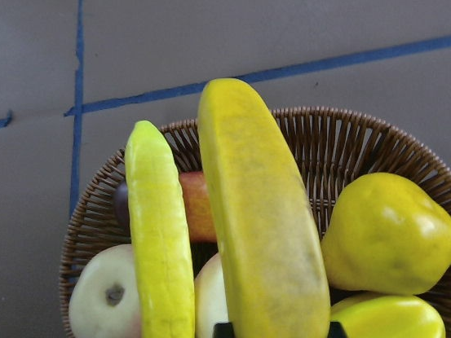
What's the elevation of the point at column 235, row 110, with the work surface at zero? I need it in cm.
Its height is 16.8 cm.
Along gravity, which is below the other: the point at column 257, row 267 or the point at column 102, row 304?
It's the point at column 102, row 304.
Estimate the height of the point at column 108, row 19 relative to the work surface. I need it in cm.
Its height is 0.0 cm.
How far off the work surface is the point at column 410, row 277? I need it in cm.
Its height is 7.5 cm.
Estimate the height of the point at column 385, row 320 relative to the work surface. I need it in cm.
Its height is 6.7 cm.
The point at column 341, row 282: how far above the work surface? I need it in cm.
It's 4.5 cm up.
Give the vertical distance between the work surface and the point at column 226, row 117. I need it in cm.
It's 17.1 cm up.
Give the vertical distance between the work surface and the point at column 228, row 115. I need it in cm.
It's 17.0 cm up.
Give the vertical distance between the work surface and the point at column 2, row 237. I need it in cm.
Its height is 0.0 cm.
